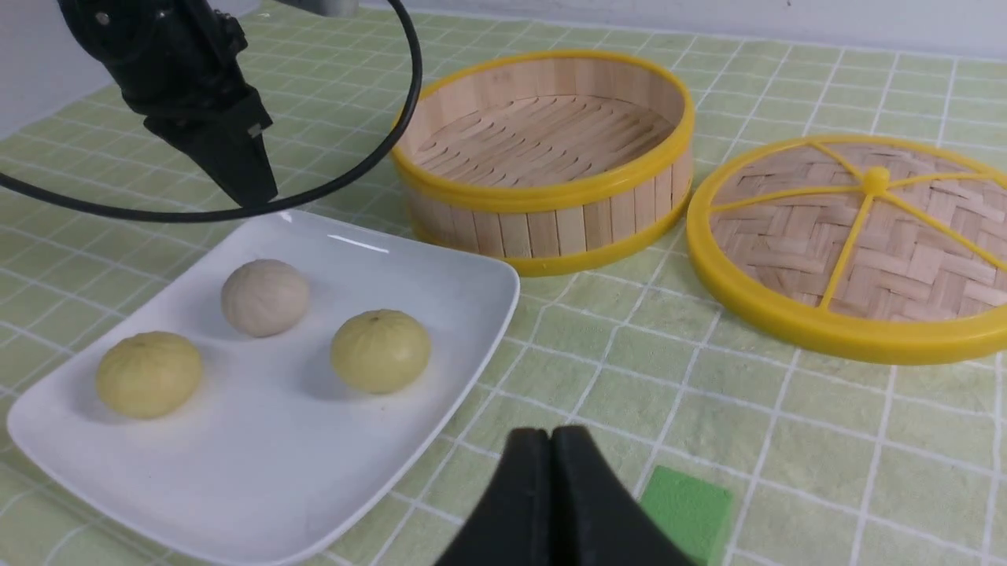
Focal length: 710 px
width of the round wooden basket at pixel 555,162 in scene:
19.7 centimeters
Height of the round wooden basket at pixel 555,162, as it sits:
6.7 centimeters
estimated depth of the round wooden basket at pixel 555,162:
53.0 centimeters
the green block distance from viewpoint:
29.6 centimeters
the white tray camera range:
38.5 centimeters
